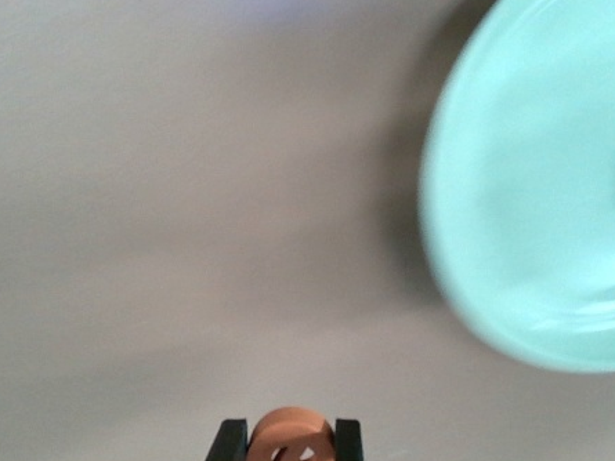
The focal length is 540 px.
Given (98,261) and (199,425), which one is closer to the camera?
(98,261)

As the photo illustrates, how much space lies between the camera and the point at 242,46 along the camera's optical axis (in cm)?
20.5

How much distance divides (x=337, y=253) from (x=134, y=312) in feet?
0.322

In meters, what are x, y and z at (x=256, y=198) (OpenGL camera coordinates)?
(-0.022, 0.014, -0.229)

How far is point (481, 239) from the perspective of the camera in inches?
9.14

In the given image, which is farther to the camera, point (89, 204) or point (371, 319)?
point (371, 319)

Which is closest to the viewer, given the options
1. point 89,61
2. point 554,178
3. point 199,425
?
point 89,61

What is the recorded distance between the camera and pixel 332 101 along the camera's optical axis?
0.215 metres

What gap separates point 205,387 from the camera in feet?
0.881

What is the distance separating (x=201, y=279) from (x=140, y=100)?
0.081 m

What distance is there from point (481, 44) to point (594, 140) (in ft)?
0.239

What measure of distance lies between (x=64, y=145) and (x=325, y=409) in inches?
6.98

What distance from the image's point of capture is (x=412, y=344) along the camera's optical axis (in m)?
0.264

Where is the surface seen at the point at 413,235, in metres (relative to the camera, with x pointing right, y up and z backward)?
(0.048, -0.002, -0.240)

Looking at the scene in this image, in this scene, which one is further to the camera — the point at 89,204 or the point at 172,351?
the point at 172,351

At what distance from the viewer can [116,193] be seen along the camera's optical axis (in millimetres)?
226

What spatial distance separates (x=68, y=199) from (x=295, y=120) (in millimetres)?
100

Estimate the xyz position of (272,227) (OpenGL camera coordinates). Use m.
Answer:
(-0.015, 0.001, -0.235)

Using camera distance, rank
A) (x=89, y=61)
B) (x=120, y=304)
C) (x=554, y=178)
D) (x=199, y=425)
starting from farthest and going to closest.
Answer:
1. (x=199, y=425)
2. (x=120, y=304)
3. (x=554, y=178)
4. (x=89, y=61)

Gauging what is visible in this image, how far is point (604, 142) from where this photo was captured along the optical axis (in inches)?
8.74

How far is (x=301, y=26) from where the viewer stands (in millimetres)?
204

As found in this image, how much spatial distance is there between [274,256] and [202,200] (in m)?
0.040

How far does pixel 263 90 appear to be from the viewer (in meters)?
0.212
